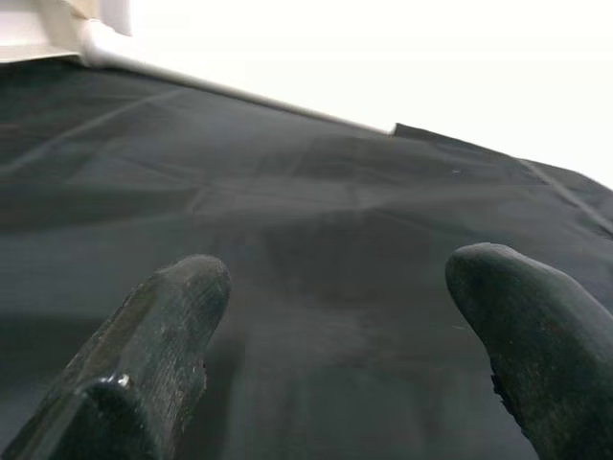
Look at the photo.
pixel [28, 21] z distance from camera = 365 mm.
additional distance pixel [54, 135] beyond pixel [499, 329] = 191 mm.
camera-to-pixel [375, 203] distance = 302 mm.
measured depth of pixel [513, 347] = 74 mm.
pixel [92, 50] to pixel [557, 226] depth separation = 93 mm.
